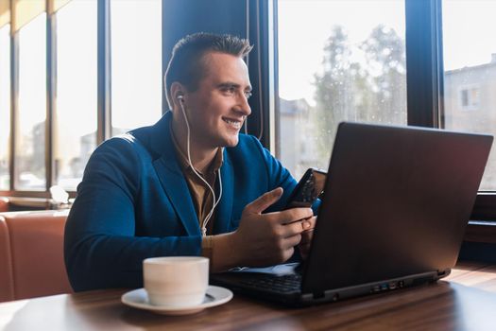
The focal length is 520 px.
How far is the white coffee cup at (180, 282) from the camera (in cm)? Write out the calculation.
Opposite edges: (143, 281), (208, 281)
True size ≈ 9.2 cm
Apparent size = 208 − 143 = 65 px
Depth = focal length × true size / apparent size = 520 × 9.2 / 65 = 73.6 cm
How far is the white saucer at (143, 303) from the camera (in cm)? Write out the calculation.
Opposite edges: (120, 301), (232, 296)
True size ≈ 16.5 cm
Apparent size = √((232 − 120)² + (301 − 296)²) = 112 px
Depth = focal length × true size / apparent size = 520 × 16.5 / 112 = 76.6 cm
